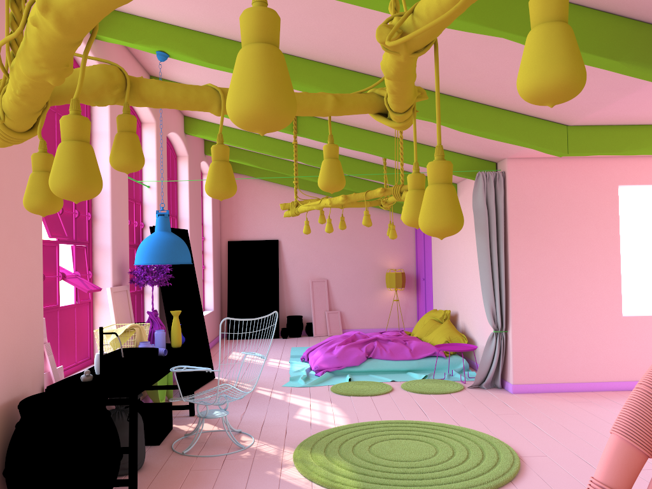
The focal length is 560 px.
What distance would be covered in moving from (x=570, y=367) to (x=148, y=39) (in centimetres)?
608

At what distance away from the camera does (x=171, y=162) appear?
9268 millimetres

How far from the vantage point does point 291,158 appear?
9.30 meters

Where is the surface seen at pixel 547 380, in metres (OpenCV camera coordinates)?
(2.76, 1.61, 7.02)

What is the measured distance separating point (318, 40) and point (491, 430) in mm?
4001

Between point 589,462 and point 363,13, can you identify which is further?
point 589,462

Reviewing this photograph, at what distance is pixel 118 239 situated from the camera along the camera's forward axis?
5922 mm

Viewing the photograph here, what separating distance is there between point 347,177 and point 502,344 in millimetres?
5152

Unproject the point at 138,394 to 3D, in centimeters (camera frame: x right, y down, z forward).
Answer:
(-141, 108, 425)

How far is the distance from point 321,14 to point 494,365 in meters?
4.85

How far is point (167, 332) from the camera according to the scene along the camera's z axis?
7866 mm

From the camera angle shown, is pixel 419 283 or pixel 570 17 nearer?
pixel 570 17

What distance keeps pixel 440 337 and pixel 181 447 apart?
4761 millimetres

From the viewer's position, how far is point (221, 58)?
527 centimetres

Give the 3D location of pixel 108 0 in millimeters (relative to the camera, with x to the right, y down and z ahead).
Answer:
(-370, -426, 960)

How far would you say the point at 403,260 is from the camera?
1305 cm

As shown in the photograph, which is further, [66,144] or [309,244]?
[309,244]

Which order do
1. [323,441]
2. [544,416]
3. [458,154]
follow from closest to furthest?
1. [323,441]
2. [544,416]
3. [458,154]

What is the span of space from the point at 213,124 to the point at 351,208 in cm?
460

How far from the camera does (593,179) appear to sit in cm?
709

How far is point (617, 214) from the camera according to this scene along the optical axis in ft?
23.3

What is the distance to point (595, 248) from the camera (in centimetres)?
707

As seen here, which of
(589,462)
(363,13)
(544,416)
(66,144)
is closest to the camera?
(66,144)
